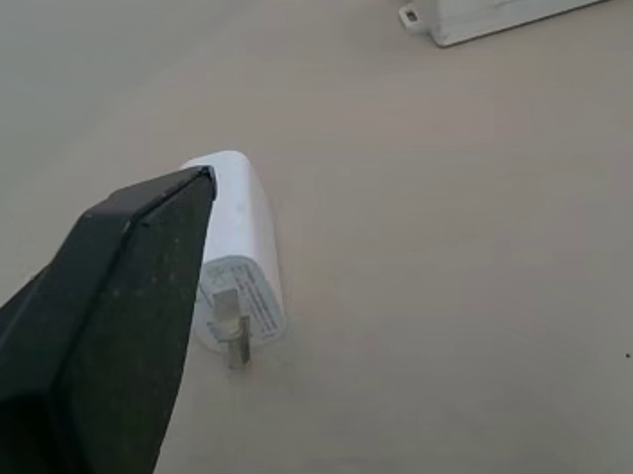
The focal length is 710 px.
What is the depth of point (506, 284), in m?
0.21
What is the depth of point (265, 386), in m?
0.20
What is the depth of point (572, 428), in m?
0.17
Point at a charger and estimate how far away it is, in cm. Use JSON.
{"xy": [241, 264], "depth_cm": 19.9}
